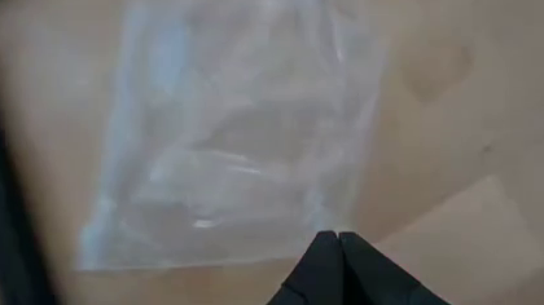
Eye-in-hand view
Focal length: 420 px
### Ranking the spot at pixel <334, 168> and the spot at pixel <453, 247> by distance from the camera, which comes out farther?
the spot at pixel <334, 168>

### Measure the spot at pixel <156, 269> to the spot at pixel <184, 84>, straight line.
about 10 centimeters

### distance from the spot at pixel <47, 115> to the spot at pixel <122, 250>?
about 11 centimeters

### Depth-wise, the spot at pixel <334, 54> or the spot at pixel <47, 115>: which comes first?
the spot at pixel <334, 54>

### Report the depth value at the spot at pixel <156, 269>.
about 22 centimeters

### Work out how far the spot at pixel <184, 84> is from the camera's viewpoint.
about 25 centimeters

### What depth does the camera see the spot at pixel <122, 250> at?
about 23 centimeters

